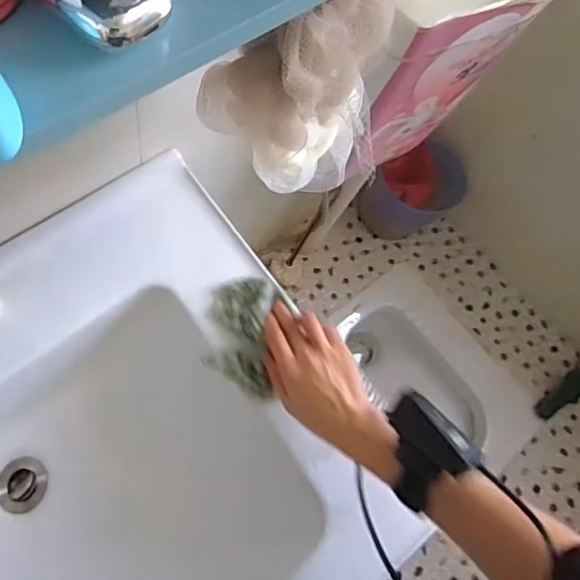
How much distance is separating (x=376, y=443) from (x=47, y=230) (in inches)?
15.85

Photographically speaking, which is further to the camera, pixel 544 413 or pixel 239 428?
pixel 544 413

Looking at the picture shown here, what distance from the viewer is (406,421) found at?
0.495 metres

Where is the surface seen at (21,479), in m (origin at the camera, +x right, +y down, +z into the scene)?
(-0.329, 0.224, 0.670)

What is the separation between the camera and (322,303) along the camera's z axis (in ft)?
5.031

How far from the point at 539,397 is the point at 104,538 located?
121.0cm

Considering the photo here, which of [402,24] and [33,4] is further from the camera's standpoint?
[402,24]

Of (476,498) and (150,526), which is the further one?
(150,526)

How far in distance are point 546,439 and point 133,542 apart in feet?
3.879

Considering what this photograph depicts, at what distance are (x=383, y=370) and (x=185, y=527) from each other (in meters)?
1.071

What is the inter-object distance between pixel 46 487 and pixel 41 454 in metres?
0.038

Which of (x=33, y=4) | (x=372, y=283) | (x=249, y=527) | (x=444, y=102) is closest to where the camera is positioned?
(x=33, y=4)

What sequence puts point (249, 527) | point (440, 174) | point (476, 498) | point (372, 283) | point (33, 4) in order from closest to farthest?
point (33, 4) < point (476, 498) < point (249, 527) < point (440, 174) < point (372, 283)

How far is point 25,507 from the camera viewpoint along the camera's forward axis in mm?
655

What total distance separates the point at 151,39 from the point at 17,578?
637 mm

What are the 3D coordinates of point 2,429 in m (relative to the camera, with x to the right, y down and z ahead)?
(-0.346, 0.162, 0.645)

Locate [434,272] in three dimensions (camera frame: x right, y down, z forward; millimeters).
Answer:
(389, -67, 1614)

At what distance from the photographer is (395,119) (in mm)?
769

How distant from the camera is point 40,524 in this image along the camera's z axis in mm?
654

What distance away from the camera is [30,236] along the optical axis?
0.574m

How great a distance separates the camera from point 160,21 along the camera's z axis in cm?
20.3

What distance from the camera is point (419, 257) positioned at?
161.3 centimetres

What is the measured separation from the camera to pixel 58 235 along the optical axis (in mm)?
593
